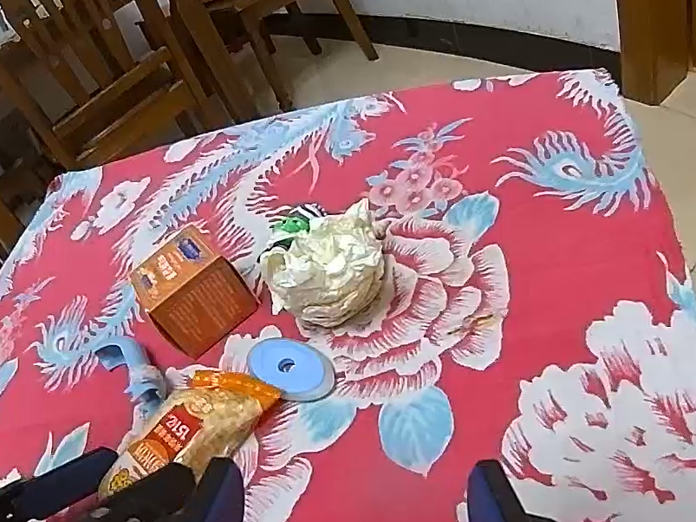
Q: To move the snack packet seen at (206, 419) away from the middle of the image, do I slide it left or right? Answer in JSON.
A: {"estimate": "left"}
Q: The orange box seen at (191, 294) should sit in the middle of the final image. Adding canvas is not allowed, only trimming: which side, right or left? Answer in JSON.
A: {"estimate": "right"}
